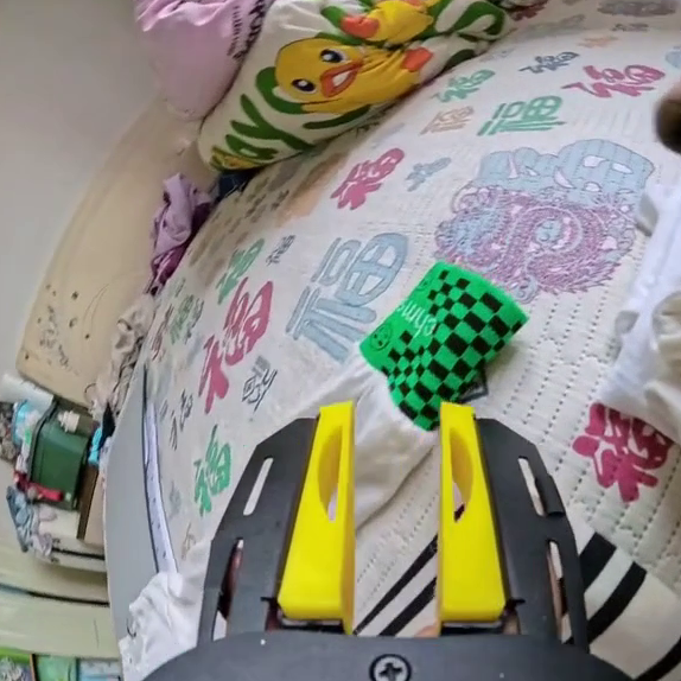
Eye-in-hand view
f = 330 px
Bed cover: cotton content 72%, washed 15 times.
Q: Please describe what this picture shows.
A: A gripper with yellow and black jaws is held over a bed with a patterned quilted cover, on which lie a white and green-checkered sock-like item, some other fabric items and a pillow printed with a yellow duck.
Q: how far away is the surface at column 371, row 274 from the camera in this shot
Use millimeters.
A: approx. 352mm
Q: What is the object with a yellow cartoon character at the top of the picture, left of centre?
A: A pillow with a duck print
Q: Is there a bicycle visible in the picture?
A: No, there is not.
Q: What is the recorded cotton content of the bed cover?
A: 72%
